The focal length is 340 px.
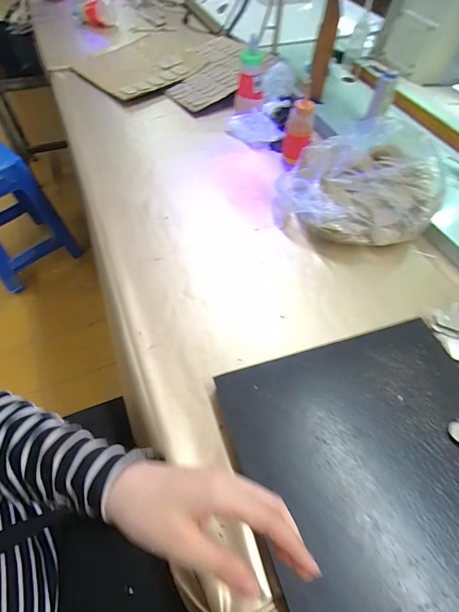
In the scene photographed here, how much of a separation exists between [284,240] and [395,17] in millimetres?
655

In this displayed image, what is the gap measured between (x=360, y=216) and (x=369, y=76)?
1.632 ft

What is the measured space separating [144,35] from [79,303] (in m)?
0.86

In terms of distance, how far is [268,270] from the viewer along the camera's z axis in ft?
1.75

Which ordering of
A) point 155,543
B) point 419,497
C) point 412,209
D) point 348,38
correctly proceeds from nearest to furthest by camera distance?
point 155,543
point 419,497
point 412,209
point 348,38

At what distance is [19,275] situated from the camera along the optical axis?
4.194ft

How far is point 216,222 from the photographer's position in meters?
0.58

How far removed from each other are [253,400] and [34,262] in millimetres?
1226

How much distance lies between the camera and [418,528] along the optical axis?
13.03 inches

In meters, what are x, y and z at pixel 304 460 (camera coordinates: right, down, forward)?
(0.081, 0.166, 0.363)

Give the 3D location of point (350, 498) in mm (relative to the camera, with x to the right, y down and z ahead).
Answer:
(123, 197, 345)

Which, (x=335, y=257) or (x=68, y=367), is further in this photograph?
(x=68, y=367)

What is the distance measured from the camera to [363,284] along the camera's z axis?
516mm

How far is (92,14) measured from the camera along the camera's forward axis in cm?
96.9

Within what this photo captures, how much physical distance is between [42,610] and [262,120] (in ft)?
2.72

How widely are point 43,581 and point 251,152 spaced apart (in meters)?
0.73

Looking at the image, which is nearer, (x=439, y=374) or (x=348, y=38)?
(x=439, y=374)

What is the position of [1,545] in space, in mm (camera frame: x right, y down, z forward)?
(-227, 238, 338)

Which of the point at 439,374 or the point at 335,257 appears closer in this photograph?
the point at 439,374

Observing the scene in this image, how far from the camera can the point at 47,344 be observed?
48.95 inches

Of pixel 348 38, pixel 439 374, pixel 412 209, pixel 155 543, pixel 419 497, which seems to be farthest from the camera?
pixel 348 38

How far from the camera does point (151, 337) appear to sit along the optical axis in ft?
1.54

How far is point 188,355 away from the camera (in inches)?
17.78
